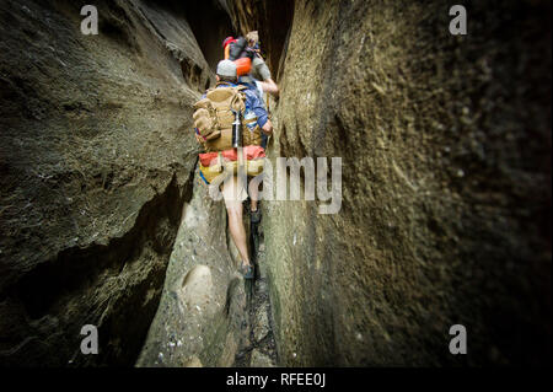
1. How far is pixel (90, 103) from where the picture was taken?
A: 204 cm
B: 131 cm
B
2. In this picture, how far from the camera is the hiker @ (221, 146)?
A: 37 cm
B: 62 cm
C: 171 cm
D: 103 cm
C
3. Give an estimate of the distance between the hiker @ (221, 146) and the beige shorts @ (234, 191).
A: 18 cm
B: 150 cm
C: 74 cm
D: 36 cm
D
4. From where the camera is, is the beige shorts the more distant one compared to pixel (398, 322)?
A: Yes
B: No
A
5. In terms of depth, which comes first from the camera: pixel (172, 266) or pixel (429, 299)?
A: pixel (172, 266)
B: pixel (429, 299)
B
